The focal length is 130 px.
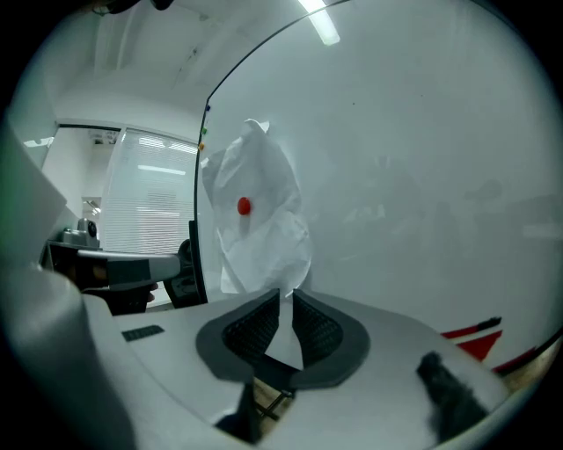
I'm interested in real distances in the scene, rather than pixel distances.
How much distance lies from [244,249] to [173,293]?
0.678 metres

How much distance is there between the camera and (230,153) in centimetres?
23.3

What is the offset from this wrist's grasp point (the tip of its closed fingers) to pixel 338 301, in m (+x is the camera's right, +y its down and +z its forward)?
(0.067, 0.033, 0.023)

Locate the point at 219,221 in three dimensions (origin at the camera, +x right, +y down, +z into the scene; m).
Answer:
(-0.137, -0.005, 0.267)

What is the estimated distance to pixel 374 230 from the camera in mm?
109

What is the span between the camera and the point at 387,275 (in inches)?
3.95

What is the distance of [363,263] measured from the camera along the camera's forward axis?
0.114m

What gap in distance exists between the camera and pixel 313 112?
0.143 m

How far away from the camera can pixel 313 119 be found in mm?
144

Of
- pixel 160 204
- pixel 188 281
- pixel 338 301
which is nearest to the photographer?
pixel 338 301

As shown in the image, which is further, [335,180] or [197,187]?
[197,187]

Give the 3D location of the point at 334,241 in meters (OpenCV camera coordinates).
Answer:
(0.053, 0.017, 0.131)

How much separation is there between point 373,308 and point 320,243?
0.087 m

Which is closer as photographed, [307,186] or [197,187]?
[307,186]

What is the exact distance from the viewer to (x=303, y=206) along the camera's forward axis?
0.500 feet

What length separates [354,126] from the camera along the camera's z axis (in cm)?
11.6

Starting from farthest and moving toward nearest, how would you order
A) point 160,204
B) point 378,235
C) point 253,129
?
point 160,204
point 253,129
point 378,235

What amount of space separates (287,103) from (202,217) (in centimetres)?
33.1

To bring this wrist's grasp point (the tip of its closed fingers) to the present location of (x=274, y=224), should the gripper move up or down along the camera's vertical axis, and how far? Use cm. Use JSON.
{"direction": "up", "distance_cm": 5.3}

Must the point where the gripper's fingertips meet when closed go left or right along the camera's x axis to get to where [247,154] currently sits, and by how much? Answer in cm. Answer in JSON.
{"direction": "left", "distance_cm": 5.4}

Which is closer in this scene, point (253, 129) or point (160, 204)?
point (253, 129)

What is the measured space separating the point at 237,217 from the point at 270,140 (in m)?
0.137

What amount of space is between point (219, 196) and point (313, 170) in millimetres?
202

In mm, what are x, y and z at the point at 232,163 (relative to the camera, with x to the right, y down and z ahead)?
(-96, -116, 229)

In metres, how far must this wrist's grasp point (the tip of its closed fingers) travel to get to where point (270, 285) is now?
0.081

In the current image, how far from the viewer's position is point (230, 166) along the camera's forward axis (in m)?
0.232

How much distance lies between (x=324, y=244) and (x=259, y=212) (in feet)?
0.348
